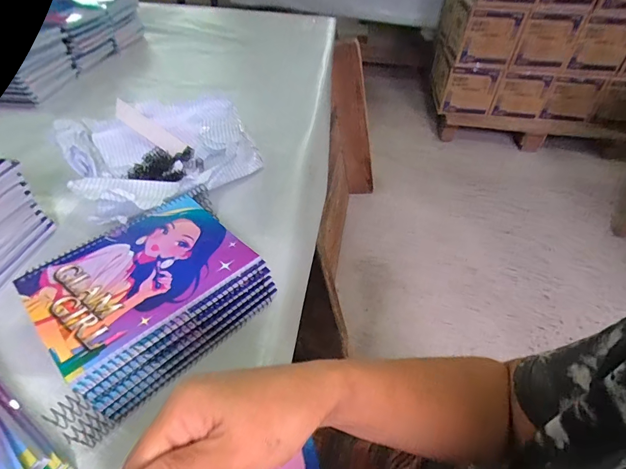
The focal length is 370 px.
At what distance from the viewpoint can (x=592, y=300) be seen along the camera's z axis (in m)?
1.438

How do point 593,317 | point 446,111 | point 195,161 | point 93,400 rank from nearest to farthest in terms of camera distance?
point 93,400, point 195,161, point 593,317, point 446,111

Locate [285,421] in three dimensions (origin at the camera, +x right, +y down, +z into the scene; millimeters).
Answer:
(-15, 99, 196)

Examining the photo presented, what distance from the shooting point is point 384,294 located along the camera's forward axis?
4.738 ft

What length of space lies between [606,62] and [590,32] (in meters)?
0.177

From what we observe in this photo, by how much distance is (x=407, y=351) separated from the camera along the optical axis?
4.351 feet

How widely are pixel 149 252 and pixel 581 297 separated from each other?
163.4cm

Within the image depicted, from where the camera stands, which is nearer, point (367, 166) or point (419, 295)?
point (419, 295)

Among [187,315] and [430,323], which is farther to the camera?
[430,323]

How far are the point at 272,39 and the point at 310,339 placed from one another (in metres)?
0.959

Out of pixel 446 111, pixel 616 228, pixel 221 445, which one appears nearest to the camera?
pixel 221 445

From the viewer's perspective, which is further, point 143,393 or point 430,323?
point 430,323

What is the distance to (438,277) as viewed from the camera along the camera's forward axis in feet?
4.948

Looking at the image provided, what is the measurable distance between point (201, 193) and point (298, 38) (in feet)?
2.941

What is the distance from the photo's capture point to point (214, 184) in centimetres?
50.8

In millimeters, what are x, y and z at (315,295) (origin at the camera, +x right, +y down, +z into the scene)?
(6, 159, 963)

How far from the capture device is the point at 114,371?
31.6cm

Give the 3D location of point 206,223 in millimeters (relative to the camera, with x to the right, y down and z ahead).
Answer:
(-123, -12, 429)

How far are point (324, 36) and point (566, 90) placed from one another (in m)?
1.524

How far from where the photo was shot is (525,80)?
2.046 metres

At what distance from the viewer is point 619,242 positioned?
1641mm

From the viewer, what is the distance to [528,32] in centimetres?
178.1

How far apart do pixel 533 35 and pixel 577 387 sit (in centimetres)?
211.9
